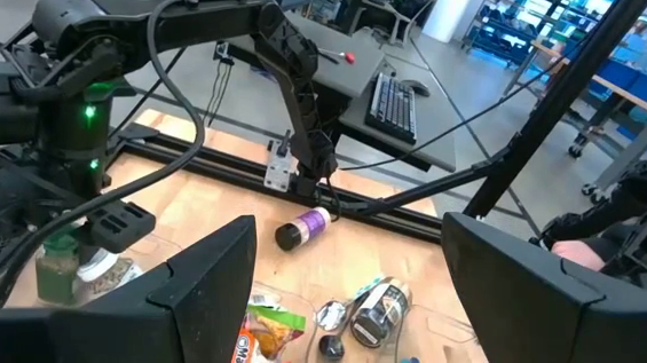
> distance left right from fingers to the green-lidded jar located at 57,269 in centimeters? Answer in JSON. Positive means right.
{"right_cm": -28.9}
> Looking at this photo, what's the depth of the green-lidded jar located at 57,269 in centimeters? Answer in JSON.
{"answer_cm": 40.1}
